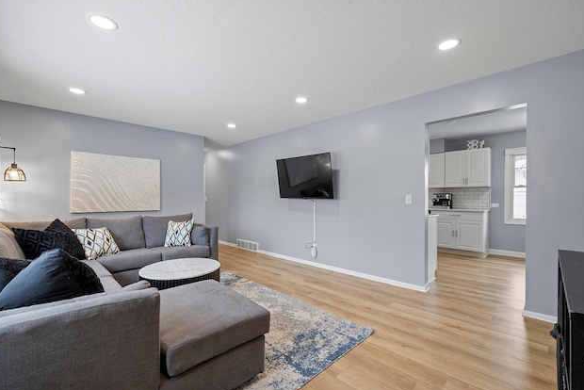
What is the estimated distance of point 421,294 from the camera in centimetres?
314

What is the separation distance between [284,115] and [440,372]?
358 centimetres

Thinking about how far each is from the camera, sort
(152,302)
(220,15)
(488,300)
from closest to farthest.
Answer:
1. (152,302)
2. (220,15)
3. (488,300)

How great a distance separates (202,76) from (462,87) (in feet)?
9.45

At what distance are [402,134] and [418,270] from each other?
1784 millimetres

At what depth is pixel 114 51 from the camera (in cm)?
228

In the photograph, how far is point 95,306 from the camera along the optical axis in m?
1.07

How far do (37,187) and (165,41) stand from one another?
324 cm

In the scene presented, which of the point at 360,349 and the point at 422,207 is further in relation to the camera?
the point at 422,207

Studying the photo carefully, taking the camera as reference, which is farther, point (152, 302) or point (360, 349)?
point (360, 349)

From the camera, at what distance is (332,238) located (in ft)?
13.9

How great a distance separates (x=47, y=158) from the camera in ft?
12.5

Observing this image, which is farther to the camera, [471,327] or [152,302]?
[471,327]

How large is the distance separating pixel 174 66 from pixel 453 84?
3.02m

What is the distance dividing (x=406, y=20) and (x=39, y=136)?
4806mm

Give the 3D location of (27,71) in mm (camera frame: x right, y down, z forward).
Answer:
(-2638, -1237, 2639)

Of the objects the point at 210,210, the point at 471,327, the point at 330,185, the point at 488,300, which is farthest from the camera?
the point at 210,210

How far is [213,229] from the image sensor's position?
13.1 feet

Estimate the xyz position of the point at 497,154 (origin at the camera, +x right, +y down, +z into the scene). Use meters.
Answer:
(4.25, -0.82, 5.28)

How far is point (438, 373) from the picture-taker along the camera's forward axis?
1729mm

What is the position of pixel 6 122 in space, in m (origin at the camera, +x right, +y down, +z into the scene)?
(-3.81, -0.96, 3.52)

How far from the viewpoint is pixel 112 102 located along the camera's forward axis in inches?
137

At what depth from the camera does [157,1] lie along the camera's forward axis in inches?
67.0
